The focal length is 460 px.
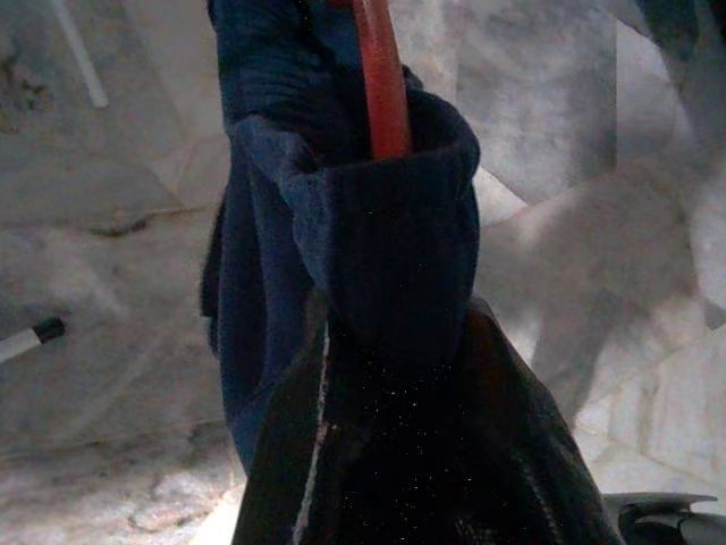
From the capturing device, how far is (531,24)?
2.861 ft

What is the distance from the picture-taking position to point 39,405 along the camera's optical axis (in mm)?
601

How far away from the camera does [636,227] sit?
816 millimetres

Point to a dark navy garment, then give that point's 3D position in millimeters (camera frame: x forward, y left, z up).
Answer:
(363, 251), at (59, 0, 2)

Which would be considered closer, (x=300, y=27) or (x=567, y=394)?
(x=300, y=27)

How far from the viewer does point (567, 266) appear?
2.526 ft

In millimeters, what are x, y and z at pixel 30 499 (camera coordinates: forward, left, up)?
(575, 422, -286)

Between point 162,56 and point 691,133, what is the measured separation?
96.7cm

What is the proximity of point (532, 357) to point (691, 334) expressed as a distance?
0.31 meters

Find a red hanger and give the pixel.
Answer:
[379, 86]

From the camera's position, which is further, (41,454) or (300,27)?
(41,454)

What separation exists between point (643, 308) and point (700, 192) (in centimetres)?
26.7

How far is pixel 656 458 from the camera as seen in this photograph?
719 mm

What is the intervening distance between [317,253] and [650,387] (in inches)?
33.58

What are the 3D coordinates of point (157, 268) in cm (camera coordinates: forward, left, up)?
(66.3, 30.2, 0.4)

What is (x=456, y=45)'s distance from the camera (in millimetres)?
832

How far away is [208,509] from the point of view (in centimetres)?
60.0

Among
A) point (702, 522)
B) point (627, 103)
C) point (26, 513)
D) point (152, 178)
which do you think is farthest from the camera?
point (627, 103)

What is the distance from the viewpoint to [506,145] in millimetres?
799
